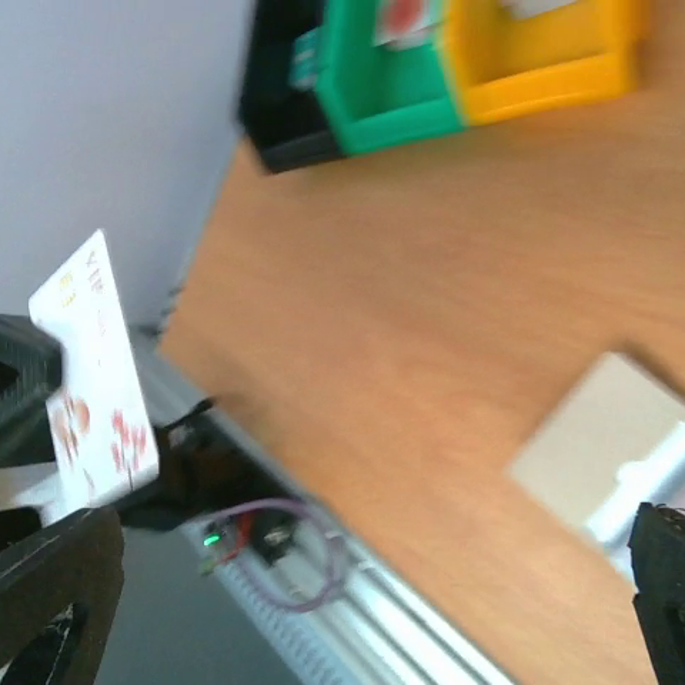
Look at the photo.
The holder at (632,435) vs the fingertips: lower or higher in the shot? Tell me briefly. The holder at (632,435) is higher in the shot.
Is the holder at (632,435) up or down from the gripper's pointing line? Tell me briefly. Shift down.
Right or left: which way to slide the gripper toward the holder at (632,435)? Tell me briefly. The holder at (632,435) lies to the gripper's right.
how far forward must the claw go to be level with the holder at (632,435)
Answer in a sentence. The approach depth from the fingertips to the holder at (632,435) is about 209 mm.
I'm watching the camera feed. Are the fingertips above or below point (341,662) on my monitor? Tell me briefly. In the picture, the fingertips are above point (341,662).
